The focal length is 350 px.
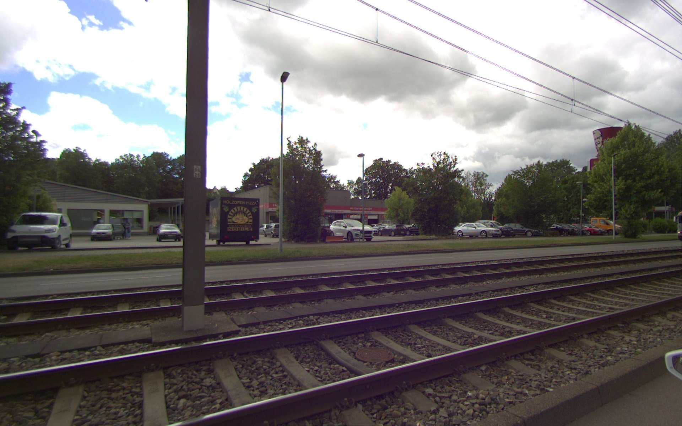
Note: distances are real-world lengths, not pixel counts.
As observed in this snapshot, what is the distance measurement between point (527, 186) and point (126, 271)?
40.3m

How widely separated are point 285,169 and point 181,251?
18823 mm

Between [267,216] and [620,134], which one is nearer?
[620,134]

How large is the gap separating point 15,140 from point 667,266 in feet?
87.3

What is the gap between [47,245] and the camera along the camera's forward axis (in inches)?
701

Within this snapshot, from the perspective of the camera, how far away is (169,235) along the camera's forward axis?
29.0 meters

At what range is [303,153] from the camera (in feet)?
80.8

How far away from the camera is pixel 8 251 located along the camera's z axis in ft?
46.8

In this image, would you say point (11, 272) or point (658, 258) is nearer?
point (11, 272)

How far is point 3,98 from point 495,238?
3063 centimetres

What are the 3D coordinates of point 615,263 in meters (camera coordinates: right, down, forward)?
(8.60, 1.47, 11.05)

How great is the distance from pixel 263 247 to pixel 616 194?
3832 centimetres

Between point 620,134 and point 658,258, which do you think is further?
point 620,134

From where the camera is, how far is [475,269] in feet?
34.7

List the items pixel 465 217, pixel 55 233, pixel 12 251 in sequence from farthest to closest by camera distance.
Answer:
pixel 465 217 → pixel 55 233 → pixel 12 251

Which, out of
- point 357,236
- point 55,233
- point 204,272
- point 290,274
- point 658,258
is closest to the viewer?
point 290,274

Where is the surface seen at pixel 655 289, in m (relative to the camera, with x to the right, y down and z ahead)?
(6.74, 1.54, 7.57)

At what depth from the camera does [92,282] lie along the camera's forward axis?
331 inches

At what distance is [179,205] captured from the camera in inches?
181

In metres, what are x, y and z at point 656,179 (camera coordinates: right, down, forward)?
(31.73, -3.55, 35.50)

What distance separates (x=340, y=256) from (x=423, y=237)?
537 inches

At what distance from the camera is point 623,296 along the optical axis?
271 inches

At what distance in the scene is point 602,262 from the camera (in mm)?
11979
